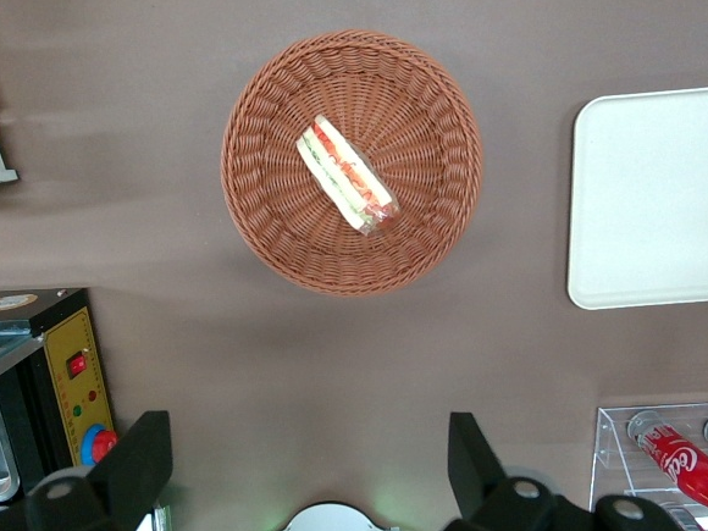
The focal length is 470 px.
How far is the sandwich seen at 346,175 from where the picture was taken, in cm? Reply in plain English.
The estimated depth of the sandwich seen at 346,175 from the camera is 49.4cm.
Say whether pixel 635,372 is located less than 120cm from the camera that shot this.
Yes.
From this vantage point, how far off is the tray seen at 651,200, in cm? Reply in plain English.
The z-distance from the camera to the tray seen at 651,200 is 59.2cm.
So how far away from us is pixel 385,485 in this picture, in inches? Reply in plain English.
Seen from the camera, pixel 385,485 lies at a depth of 28.0in.
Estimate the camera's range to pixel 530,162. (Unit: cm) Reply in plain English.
The camera sees pixel 530,162 at a depth of 58.2cm.
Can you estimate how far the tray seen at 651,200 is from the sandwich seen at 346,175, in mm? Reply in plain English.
The 3D distance between the sandwich seen at 346,175 and the tray seen at 651,200 comes to 392mm.
